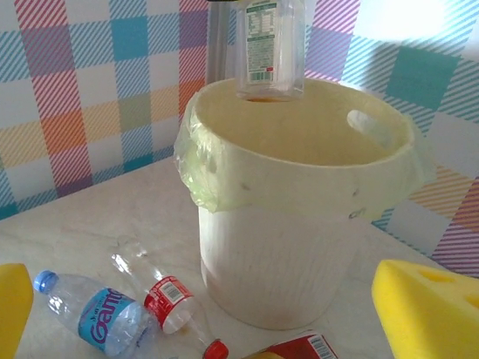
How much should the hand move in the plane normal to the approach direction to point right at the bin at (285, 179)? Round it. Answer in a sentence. Shift 8 cm right and 10 cm down.
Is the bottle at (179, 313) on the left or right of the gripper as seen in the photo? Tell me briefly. Left.
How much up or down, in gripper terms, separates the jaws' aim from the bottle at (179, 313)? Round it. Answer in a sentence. Go 33 cm down.
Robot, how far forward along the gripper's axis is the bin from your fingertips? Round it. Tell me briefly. 22 cm.
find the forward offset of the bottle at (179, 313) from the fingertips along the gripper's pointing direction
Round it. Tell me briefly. Approximately 25 cm.
